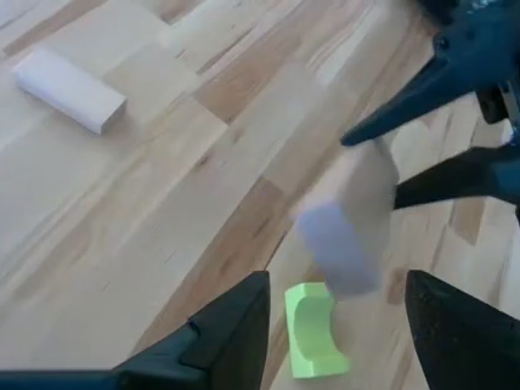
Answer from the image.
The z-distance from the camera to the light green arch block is 10.9 inches.
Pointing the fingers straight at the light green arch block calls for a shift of 0.2 inches to the left and 4.4 inches down.
